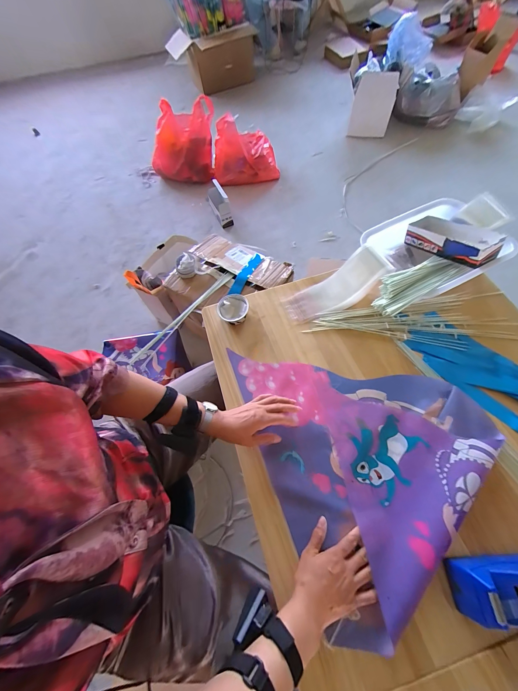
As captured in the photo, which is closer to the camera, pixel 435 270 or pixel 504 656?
pixel 504 656

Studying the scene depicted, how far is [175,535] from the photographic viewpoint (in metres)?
0.544

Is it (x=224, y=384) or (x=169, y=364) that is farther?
(x=169, y=364)

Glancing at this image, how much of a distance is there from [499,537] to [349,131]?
255.0 centimetres

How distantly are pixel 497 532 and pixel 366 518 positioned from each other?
234mm

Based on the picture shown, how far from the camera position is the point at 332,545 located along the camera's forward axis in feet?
1.557

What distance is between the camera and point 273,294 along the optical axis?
0.735m

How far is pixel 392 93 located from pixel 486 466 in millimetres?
2553

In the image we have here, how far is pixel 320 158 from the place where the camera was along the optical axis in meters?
1.967

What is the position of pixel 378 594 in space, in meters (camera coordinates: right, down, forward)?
(0.200, 0.415, 0.438)

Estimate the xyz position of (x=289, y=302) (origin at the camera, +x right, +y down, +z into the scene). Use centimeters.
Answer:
(8.5, -12.0, 72.8)

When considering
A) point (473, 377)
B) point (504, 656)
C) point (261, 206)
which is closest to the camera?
point (504, 656)

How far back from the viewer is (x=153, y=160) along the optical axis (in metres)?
1.955

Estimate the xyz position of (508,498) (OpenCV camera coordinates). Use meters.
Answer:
(0.471, 0.288, 0.497)

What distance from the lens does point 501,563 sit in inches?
16.77

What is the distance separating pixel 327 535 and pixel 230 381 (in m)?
0.365

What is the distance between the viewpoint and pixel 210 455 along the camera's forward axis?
1.092 metres

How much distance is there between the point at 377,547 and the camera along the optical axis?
1.547 ft

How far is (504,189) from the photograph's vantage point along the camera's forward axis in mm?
1731

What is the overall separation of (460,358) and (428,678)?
0.568 metres

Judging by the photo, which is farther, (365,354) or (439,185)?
(439,185)

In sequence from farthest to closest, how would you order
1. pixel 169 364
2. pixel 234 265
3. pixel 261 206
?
pixel 261 206 > pixel 234 265 > pixel 169 364

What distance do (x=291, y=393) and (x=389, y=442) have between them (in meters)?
0.225
